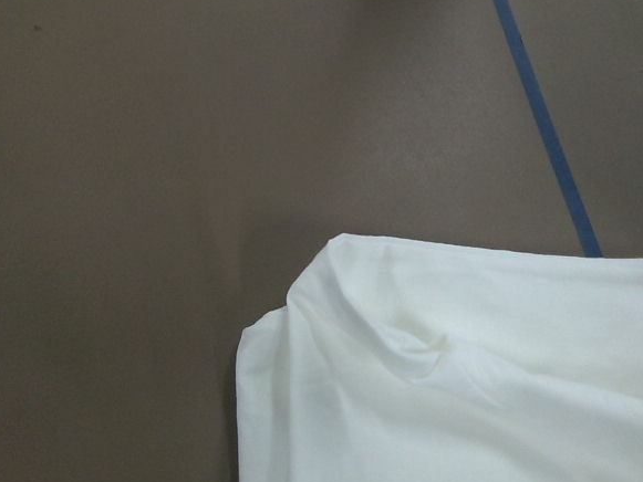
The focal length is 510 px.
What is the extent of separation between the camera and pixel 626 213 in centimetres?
29.7

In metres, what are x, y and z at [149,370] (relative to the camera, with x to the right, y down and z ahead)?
(-0.082, 0.062, 0.247)

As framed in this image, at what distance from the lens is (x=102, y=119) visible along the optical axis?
0.913 feet

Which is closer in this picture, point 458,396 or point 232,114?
point 458,396

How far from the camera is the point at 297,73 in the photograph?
299 millimetres

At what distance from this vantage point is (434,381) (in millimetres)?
258

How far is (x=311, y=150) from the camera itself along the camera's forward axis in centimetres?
28.6

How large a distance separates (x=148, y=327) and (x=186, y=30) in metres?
0.17

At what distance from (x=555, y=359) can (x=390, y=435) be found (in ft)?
0.31

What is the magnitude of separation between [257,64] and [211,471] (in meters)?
0.22

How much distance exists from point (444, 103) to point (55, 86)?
0.719 ft

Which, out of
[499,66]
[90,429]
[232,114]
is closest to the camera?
[90,429]

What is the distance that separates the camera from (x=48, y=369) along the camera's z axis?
0.795ft

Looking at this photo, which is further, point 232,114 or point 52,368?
point 232,114

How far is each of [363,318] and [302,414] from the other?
0.06 metres

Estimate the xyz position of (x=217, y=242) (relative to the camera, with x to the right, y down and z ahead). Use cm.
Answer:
(-5.4, 0.1, 26.6)

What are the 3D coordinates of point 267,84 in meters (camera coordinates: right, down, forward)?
(-0.031, -0.090, 0.295)

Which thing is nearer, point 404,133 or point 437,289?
point 437,289

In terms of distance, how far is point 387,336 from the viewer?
0.26 metres

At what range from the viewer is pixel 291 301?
262 mm

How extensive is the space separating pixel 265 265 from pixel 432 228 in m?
0.09

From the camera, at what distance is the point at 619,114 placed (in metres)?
0.32

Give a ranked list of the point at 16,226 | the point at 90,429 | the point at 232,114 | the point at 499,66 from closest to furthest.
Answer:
1. the point at 90,429
2. the point at 16,226
3. the point at 232,114
4. the point at 499,66
